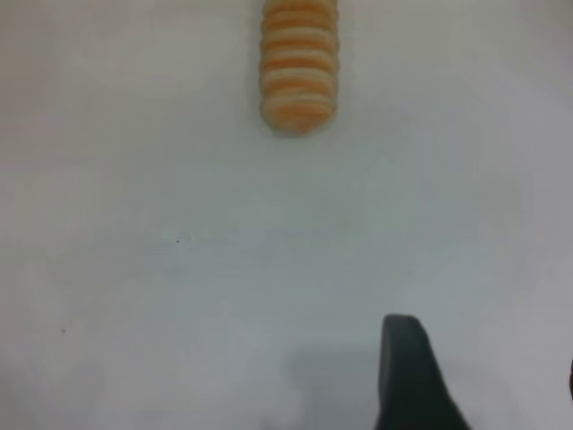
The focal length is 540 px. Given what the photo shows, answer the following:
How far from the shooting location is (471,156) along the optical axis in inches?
18.05

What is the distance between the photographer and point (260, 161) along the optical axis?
0.445m

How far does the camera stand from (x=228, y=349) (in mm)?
405

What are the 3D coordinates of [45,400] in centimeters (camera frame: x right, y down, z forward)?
(-16.7, 12.8, 38.8)

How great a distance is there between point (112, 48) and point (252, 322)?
10.14 inches

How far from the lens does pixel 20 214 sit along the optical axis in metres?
0.421

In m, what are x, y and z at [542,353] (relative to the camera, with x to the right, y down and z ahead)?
(0.199, 0.103, 0.421)

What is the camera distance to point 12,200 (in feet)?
1.390

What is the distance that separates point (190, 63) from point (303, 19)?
0.101 meters

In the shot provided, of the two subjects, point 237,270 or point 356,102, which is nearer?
point 237,270

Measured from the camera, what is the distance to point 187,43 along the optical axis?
468 millimetres

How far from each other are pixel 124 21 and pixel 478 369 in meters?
0.403

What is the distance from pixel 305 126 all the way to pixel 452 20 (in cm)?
17.7

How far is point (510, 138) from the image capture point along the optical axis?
0.465 meters

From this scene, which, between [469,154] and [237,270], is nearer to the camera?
[237,270]

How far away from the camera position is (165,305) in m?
0.410

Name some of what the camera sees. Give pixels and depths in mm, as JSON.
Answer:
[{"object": "bread", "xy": [300, 67], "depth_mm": 430}]

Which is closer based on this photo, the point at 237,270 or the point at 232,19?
the point at 237,270
